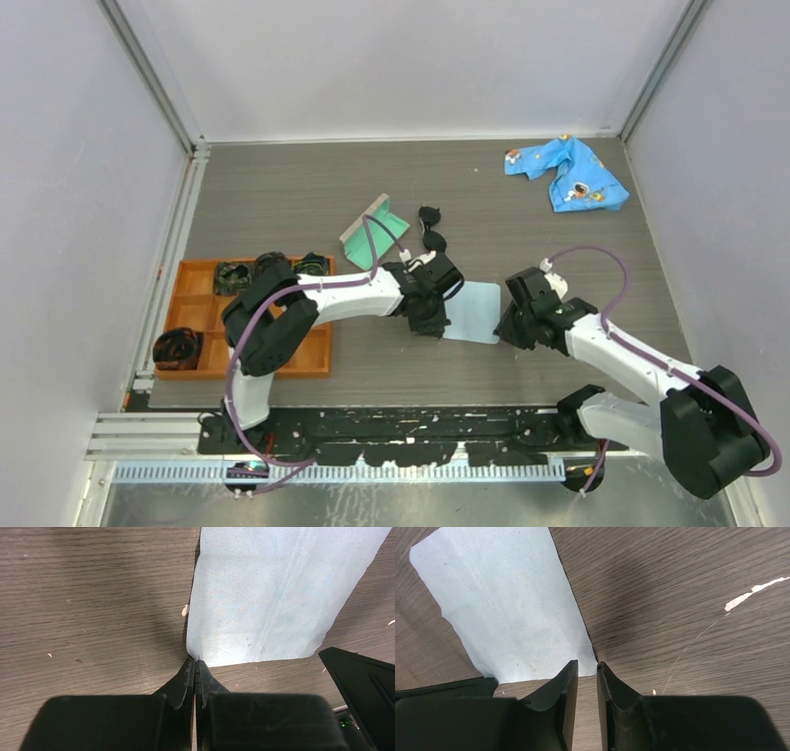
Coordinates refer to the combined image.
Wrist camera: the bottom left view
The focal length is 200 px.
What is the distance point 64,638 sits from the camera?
4.32 inches

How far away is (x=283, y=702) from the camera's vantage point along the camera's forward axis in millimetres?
33

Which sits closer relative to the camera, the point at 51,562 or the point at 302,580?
the point at 51,562

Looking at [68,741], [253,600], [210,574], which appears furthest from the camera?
[253,600]

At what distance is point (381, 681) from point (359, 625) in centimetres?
7.1

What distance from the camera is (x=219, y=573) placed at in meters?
0.116

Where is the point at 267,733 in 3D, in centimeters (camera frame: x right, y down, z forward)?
(1.0, 1.4, 3.0)

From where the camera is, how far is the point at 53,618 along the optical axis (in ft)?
0.334

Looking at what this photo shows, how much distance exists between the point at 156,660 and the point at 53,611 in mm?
66

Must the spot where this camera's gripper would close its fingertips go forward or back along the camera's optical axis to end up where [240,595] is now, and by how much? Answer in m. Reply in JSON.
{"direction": "back", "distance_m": 0.019}

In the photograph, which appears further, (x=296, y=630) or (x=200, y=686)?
(x=296, y=630)

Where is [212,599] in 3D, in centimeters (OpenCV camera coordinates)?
(0.9, -2.5, 12.5)

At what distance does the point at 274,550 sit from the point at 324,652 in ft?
0.342

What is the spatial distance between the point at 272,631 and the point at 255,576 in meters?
0.052

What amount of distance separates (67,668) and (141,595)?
0.213 ft

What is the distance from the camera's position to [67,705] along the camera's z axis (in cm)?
3.3

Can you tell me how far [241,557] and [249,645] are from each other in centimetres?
7.1

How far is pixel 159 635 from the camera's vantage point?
0.421ft

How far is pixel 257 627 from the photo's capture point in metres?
0.152

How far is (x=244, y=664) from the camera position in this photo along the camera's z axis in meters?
0.173

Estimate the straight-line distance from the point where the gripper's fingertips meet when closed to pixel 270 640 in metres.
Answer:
0.067

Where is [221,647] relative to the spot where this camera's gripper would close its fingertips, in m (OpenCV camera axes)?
(0.021, -0.012, 0.003)

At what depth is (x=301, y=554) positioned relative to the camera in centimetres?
12.6

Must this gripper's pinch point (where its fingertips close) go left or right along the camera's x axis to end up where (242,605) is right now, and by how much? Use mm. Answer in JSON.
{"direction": "right", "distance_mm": 33}

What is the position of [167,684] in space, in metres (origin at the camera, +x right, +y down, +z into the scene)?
(-0.014, 0.021, 0.096)

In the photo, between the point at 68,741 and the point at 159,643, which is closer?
the point at 68,741

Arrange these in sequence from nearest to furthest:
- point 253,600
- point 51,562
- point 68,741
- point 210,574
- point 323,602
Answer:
point 68,741
point 51,562
point 210,574
point 253,600
point 323,602
